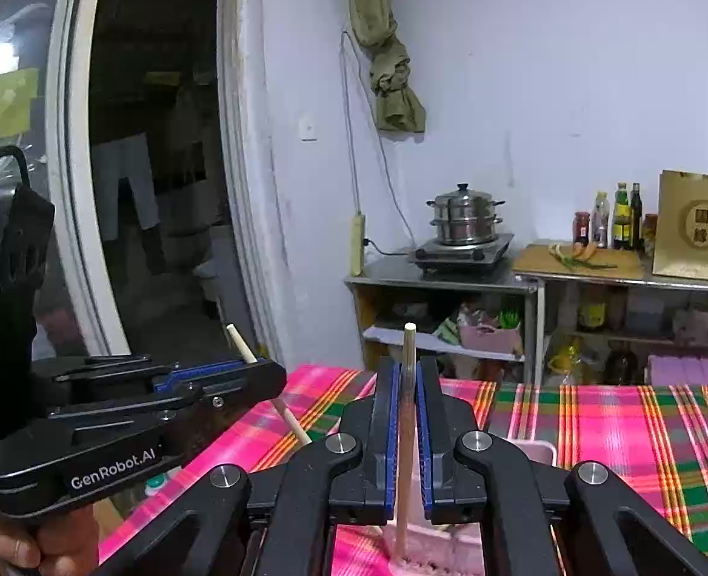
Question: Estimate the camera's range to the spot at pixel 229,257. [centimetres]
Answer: I'd estimate 190.2 cm.

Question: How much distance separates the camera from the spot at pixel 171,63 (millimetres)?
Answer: I'd say 2296 mm.

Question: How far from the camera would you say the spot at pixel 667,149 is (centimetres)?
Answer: Roughly 98.3 cm from the viewpoint.

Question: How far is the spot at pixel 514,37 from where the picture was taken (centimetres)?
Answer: Approximately 120.2 cm.

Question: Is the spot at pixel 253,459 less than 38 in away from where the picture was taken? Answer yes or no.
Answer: yes

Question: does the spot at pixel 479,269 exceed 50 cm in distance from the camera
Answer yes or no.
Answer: yes

